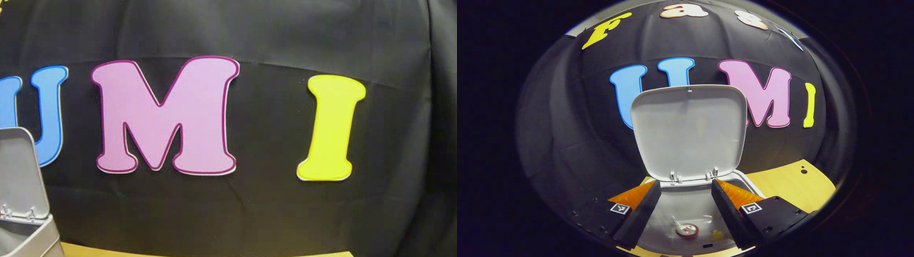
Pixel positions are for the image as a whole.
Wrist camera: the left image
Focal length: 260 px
Can you tell how far point (428, 108) is from the camera? Measure in centimeters. Reply in plain English.
About 62.8 cm from the camera.

Point (221, 214) and point (413, 225): distance? Measure in centimeters. Reply in plain English.
About 64.8 cm apart.

How far from the camera would you say point (434, 80) is? Measure in centimeters. Reply in plain English.
I'd estimate 62.1 cm.

How far back from the lens is point (251, 152)? Measure in centimeters. Reply in plain English.
Approximately 59.8 cm.

